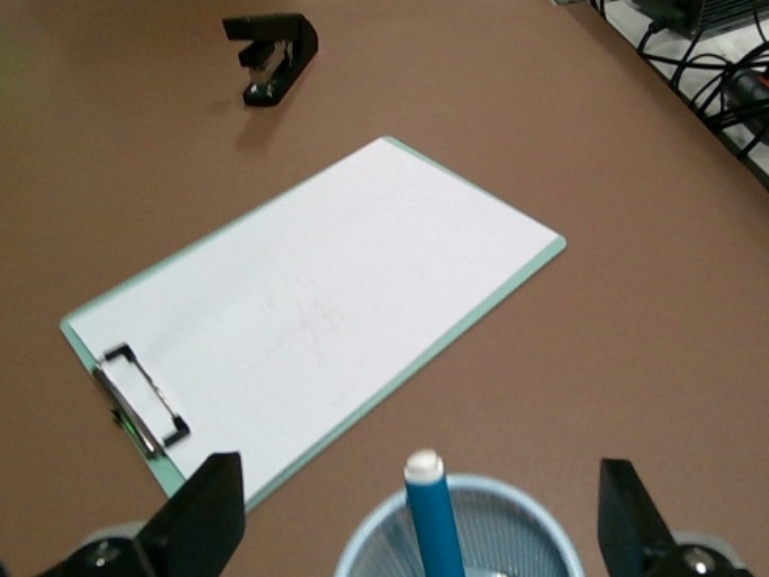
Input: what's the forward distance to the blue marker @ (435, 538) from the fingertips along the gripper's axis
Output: I'd say 2.0 in.
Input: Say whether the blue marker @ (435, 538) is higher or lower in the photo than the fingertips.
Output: The blue marker @ (435, 538) is lower in the photo.
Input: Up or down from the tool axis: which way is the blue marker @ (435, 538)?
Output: Move the gripper down.
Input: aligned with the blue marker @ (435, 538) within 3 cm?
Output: no
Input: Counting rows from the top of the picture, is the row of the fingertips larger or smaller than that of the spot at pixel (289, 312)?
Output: The row number is larger for the fingertips.
